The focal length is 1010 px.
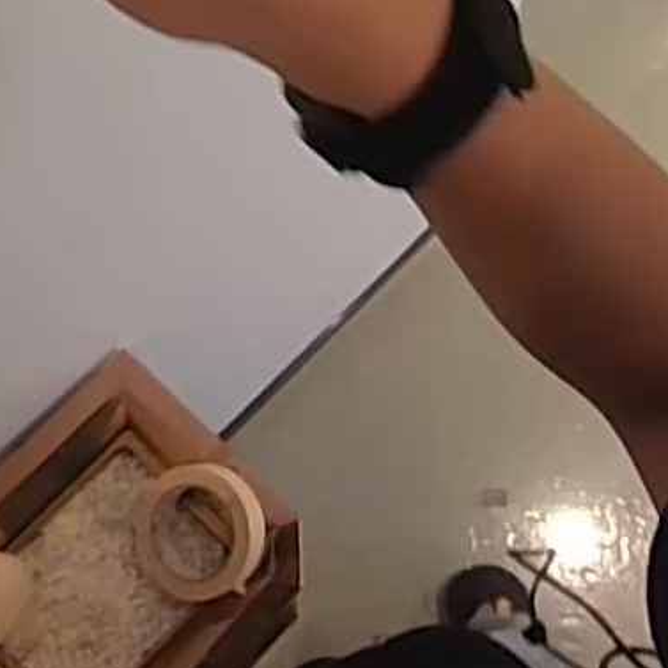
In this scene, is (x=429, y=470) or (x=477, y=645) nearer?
(x=477, y=645)

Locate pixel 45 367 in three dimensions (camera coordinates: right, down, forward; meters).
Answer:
(-0.263, 0.031, 0.908)

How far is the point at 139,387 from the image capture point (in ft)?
2.997

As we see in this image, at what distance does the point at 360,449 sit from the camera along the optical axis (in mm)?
1638

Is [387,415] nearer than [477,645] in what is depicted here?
No

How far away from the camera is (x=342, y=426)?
1642 mm

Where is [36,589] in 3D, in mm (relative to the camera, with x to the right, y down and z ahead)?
(-264, 227, 895)

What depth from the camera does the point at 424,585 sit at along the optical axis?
1.601 meters

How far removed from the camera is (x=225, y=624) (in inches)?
35.99

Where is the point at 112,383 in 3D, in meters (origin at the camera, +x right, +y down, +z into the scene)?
(-0.202, 0.045, 0.912)

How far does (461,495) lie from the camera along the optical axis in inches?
62.59

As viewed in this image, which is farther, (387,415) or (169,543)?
(387,415)

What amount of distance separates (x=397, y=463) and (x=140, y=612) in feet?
2.551

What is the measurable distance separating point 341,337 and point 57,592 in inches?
31.78

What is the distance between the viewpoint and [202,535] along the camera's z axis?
3.001ft

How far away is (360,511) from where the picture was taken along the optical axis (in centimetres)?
163.5

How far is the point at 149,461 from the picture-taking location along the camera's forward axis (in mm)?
930

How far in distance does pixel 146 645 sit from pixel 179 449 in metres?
0.172

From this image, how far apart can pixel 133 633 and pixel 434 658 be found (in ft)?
1.330

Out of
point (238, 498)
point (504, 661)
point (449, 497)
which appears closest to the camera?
point (504, 661)

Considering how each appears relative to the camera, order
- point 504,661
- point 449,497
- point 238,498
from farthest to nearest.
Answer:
point 449,497 → point 238,498 → point 504,661

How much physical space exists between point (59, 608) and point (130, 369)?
219mm

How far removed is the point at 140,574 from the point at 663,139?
1.551m
